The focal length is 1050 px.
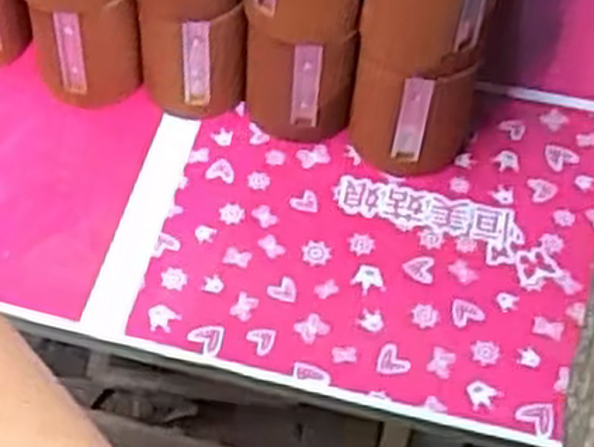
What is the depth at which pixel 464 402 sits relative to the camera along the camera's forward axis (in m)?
0.650

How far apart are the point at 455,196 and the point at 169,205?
0.200m

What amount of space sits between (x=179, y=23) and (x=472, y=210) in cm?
23.9

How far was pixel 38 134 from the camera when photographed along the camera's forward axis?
769 mm

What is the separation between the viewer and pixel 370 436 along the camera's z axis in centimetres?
104.5

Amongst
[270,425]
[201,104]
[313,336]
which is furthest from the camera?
[270,425]

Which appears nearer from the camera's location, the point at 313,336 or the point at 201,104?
the point at 313,336

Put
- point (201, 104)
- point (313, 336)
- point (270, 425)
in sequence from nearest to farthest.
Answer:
point (313, 336)
point (201, 104)
point (270, 425)

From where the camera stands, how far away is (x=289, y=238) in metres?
0.712

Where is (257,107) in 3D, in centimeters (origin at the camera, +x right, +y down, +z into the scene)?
(-2.8, -8.4, 75.7)

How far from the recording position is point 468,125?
32.00 inches

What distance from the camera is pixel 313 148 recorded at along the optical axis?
0.756 metres

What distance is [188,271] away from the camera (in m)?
0.691

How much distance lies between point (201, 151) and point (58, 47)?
4.96 inches

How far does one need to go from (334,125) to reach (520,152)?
13.4 cm

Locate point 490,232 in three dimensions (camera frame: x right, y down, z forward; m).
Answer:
(0.130, 0.005, 0.730)

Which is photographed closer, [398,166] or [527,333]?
[527,333]

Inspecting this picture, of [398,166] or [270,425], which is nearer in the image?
[398,166]

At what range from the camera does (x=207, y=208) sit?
723mm

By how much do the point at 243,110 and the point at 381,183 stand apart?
112mm

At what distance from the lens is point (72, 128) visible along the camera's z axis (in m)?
0.766

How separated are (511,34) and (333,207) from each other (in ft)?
0.692

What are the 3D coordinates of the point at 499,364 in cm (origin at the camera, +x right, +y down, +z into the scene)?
(12.2, 8.5, 66.7)
